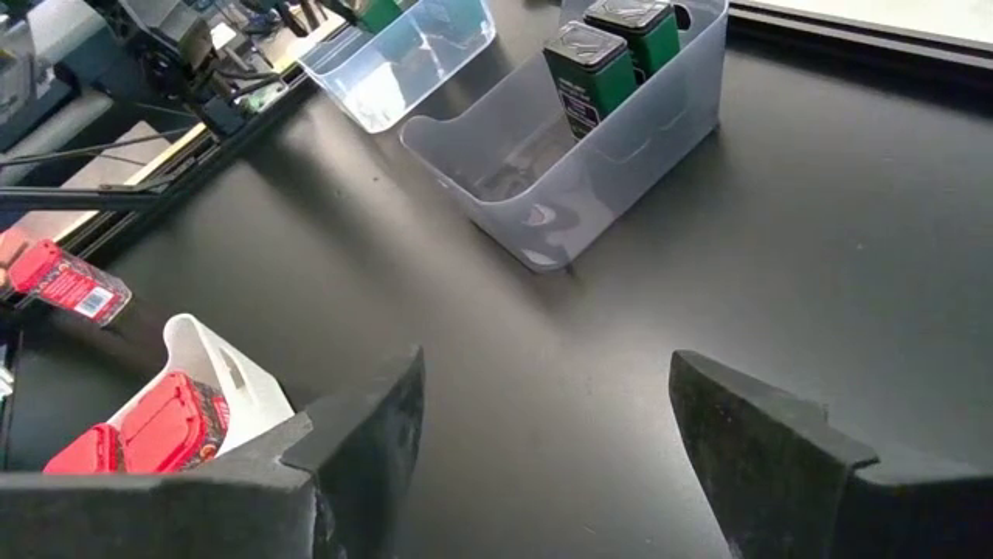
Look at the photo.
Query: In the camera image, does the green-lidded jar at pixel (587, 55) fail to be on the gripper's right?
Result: no
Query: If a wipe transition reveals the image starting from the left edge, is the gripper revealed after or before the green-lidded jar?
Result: before
